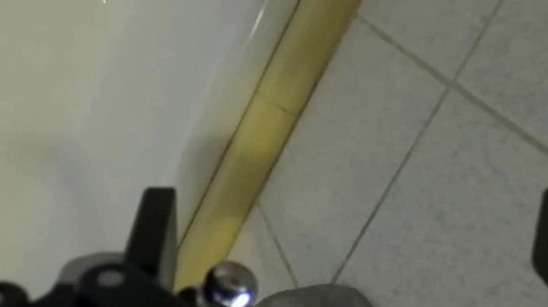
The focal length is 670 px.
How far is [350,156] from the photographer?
29.0 cm

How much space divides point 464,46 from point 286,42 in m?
0.113

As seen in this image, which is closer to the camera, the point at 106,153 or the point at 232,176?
the point at 232,176

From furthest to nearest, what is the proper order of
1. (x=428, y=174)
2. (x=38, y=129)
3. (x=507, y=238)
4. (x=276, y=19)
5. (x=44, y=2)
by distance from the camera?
(x=38, y=129) > (x=44, y=2) > (x=276, y=19) > (x=428, y=174) > (x=507, y=238)

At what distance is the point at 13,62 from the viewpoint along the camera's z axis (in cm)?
45.5

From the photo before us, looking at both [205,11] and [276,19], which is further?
[205,11]

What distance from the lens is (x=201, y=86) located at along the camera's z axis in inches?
14.34

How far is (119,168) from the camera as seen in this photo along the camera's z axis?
42.5 cm

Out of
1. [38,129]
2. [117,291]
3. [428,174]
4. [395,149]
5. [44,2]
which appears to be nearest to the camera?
[117,291]

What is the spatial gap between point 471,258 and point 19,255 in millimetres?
409

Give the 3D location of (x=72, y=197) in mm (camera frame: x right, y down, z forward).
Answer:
(-146, 32, 475)

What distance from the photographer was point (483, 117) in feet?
0.741

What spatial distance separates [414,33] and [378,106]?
33mm

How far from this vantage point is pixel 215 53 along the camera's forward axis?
0.358 m

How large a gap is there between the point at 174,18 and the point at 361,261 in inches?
8.25

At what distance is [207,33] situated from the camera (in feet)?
1.207

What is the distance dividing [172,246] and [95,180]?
330 mm

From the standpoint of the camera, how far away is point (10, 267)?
0.527 metres

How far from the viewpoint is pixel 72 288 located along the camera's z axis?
11.4cm

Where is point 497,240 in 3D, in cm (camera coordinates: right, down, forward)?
(6.7, 2.6, 20.5)

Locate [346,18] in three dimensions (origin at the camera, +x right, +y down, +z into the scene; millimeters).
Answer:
(35, -65, 324)

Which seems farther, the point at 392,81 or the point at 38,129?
the point at 38,129
